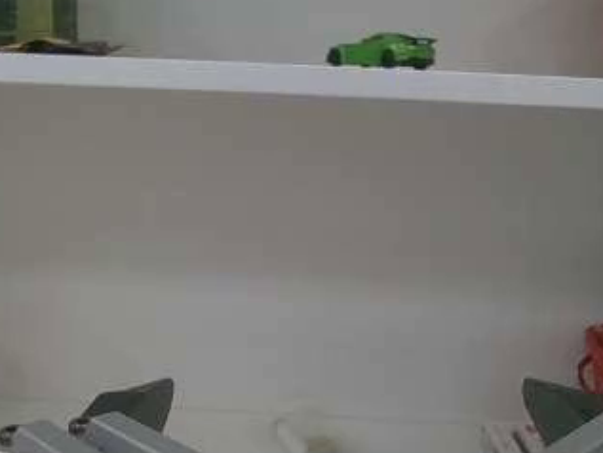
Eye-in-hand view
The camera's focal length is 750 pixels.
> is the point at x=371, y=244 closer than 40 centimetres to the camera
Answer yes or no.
no
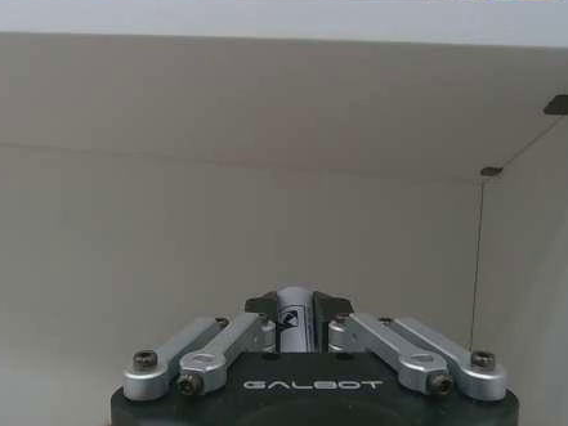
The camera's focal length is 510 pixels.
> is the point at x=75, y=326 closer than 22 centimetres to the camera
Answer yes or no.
no
